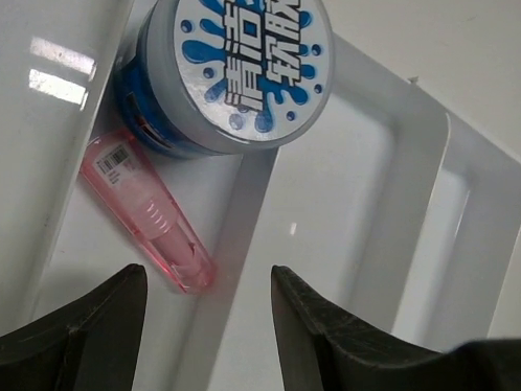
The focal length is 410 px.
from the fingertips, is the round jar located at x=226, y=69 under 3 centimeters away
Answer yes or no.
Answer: No
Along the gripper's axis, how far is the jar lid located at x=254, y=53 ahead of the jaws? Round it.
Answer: 4 centimeters
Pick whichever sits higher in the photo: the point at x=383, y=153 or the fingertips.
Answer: The point at x=383, y=153
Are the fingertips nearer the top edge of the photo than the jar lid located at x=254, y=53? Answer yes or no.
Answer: No
